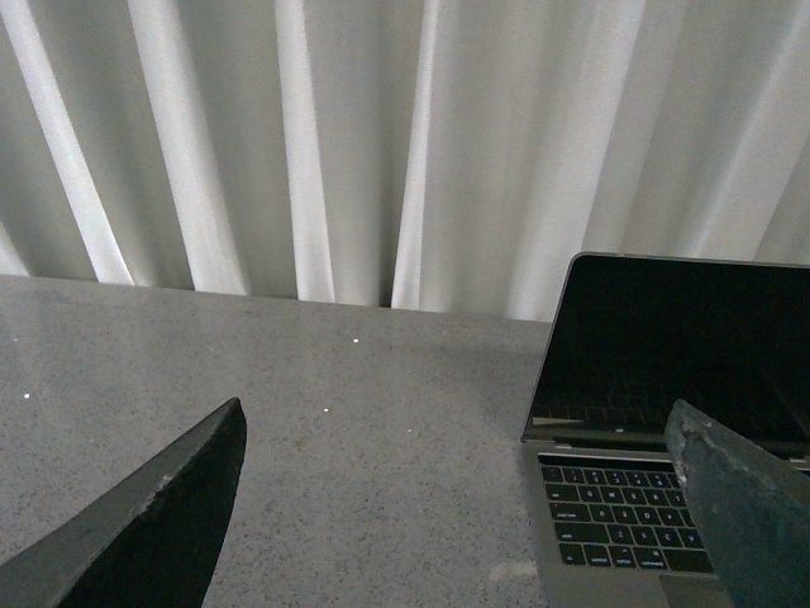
[INFO] the laptop horizontal offset from tool tip: Right 17.0 cm
[INFO] approach-axis distance from fingertips to the laptop: 19.9 cm
